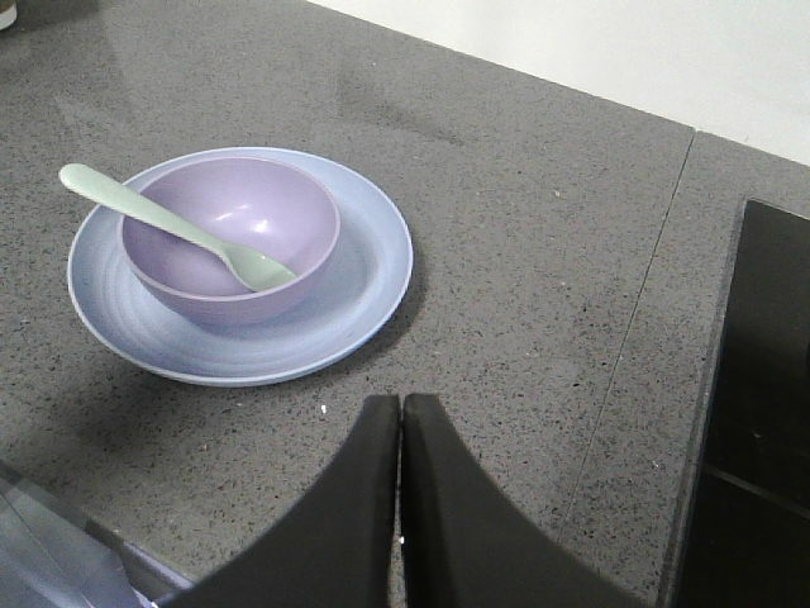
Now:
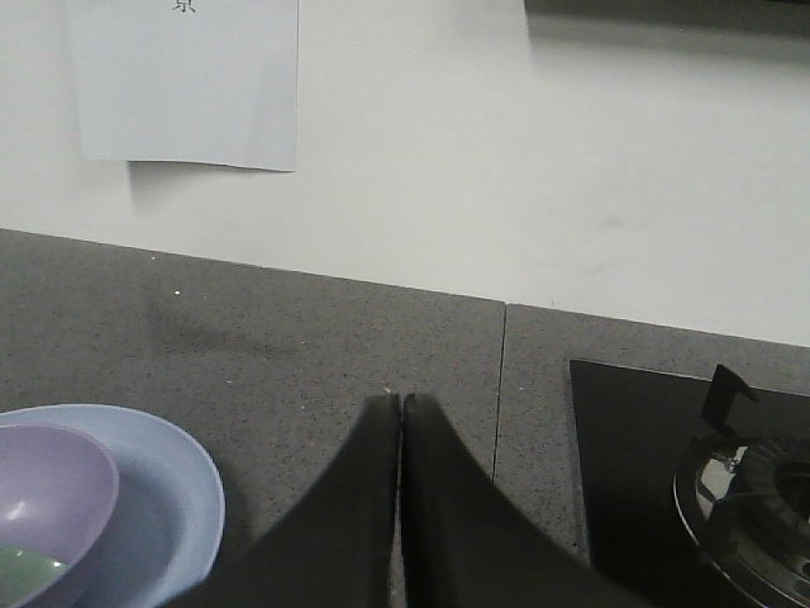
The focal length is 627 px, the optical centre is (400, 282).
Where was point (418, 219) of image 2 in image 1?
[626, 23]
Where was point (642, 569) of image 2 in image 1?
[761, 393]
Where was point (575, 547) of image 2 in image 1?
[702, 362]
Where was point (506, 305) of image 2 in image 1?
[695, 132]
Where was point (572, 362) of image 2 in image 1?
[749, 203]
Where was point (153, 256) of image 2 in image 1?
[354, 22]
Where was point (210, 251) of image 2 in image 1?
[407, 25]
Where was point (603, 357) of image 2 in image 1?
[784, 204]
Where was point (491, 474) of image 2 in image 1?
[640, 288]
